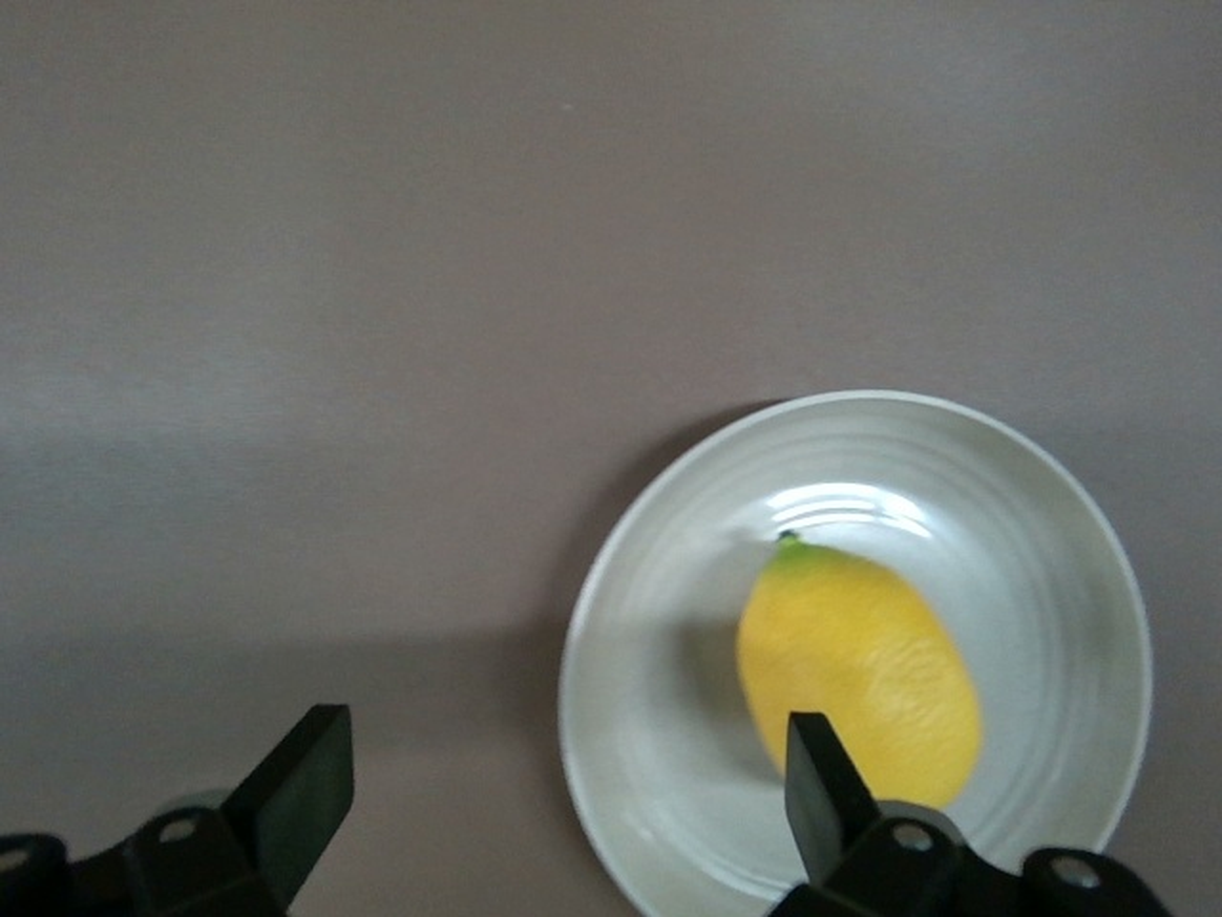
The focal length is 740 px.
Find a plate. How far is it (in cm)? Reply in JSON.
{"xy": [913, 482], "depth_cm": 25.2}
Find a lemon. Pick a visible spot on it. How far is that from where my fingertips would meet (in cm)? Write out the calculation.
Where the fingertips would meet: at (570, 746), depth: about 16.4 cm
Lemon: at (842, 640), depth: about 20.8 cm
Ahead = object depth - fingertip depth = 20.8 - 16.4 = 4.4 cm
Right of the fingertips: about 7.4 cm
Down from the fingertips: about -1.3 cm
Straight-line distance = sqrt(ahead^2 + right^2 + down^2) = sqrt(4.4^2 + 7.4^2 + (-1.3)^2) = 8.7 cm
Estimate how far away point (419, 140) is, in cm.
24.5
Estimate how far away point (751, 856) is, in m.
0.246
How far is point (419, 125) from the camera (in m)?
0.245
